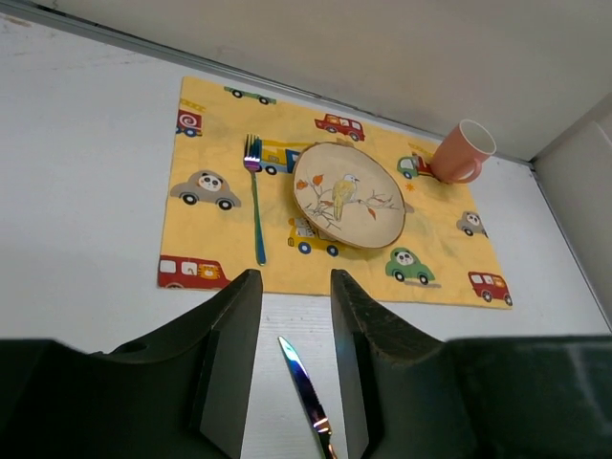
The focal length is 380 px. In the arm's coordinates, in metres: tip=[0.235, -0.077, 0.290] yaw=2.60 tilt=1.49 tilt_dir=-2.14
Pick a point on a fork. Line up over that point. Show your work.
Fork: at (251, 160)
Where the gripper would land: (195, 401)
Error right in the image ≈ 0.027 m
Error up in the image ≈ 0.337 m
Image right, in the arm's axes = (cos(yaw), sin(yaw)) = (cos(2.60), sin(2.60)) = (-0.857, 0.516)
Image up, in the arm's axes = (-sin(yaw), cos(yaw)) = (-0.516, -0.857)
Move = error right × image right + error up × image up = 0.027 × (-0.857, 0.516) + 0.337 × (-0.516, -0.857) = (-0.197, -0.275) m
Target = tip + move = (0.235, -0.077) + (-0.197, -0.275) = (0.038, -0.352) m
Length of the move = √((-0.197)² + (-0.275)²) = 0.338 m
Lined up already (within 0.02 m)? 0.338 ≥ 0.02, so no
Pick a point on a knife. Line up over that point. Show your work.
Knife: at (313, 408)
Where the gripper would land: (195, 401)
Error right in the image ≈ 0.127 m
Error up in the image ≈ 0.000 m
Image right, in the arm's axes = (cos(yaw), sin(yaw)) = (cos(2.60), sin(2.60)) = (-0.857, 0.516)
Image up, in the arm's axes = (-sin(yaw), cos(yaw)) = (-0.516, -0.857)
Move = error right × image right + error up × image up = 0.127 × (-0.857, 0.516) + 0.000 × (-0.516, -0.857) = (-0.109, 0.066) m
Target = tip + move = (0.235, -0.077) + (-0.109, 0.066) = (0.126, -0.011) m
Length of the move = √((-0.109)² + 0.066²) = 0.127 m
Lined up already (within 0.02 m)? 0.127 ≥ 0.02, so no
